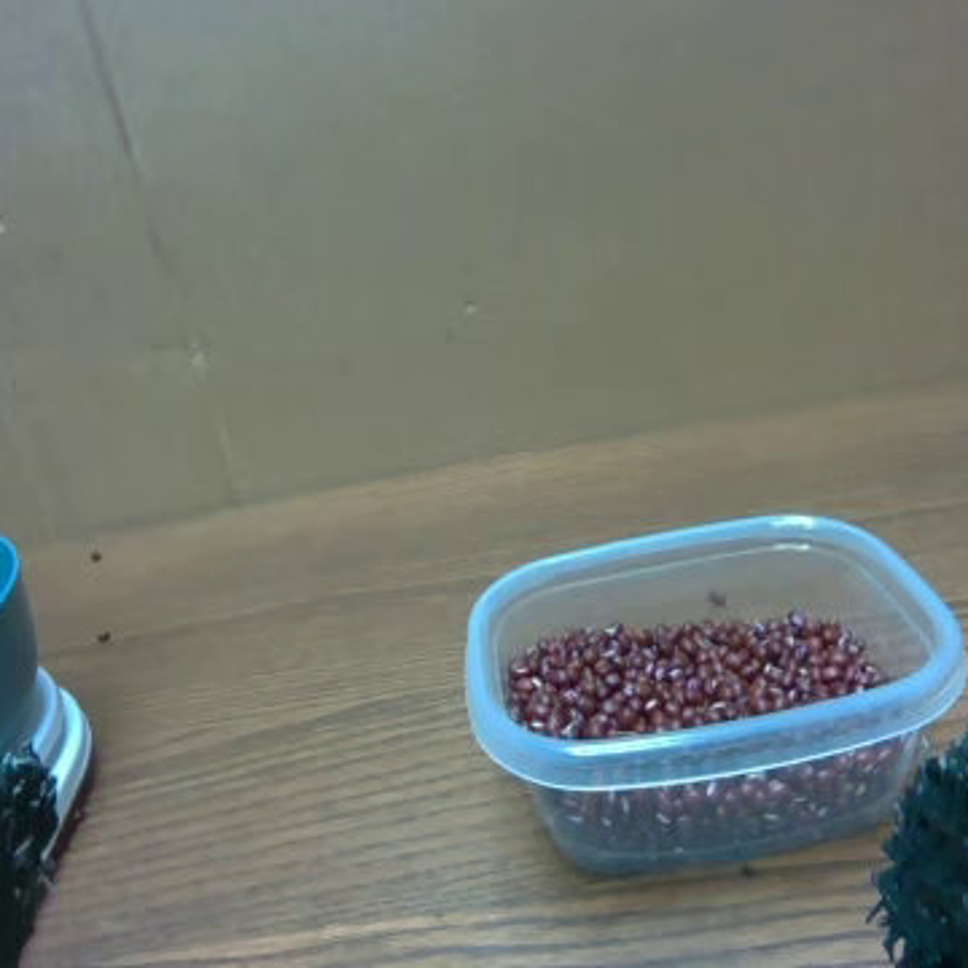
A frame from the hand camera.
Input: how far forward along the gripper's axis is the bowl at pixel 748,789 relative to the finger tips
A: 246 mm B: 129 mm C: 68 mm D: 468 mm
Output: B
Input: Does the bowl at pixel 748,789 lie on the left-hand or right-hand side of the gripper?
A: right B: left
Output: A
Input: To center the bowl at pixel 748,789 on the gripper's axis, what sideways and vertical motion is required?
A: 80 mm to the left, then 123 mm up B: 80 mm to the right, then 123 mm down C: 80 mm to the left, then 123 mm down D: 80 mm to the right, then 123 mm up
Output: B
